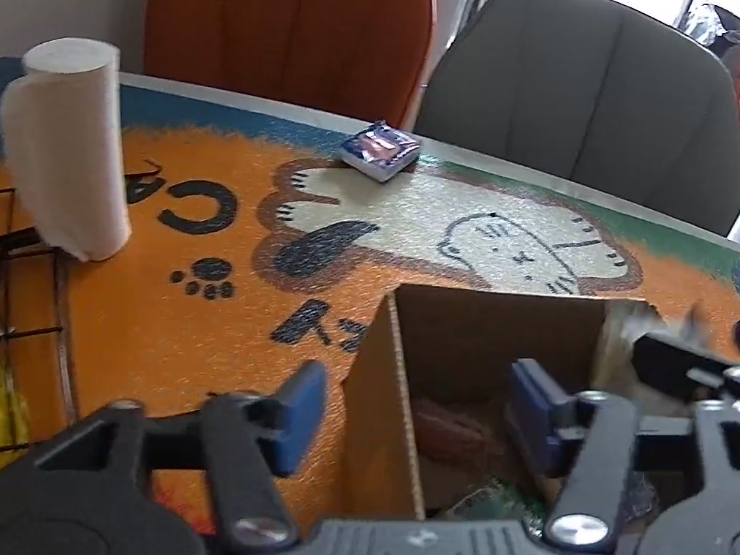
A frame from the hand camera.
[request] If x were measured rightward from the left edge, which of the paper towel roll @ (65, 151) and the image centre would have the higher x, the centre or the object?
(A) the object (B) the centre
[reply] B
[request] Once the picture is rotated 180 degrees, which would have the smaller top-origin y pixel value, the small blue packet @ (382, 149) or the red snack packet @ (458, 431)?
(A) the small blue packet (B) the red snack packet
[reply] B
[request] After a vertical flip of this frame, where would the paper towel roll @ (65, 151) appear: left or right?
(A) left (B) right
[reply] A
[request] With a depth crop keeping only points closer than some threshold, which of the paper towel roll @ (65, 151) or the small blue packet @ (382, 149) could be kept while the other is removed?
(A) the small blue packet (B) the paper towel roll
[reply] B
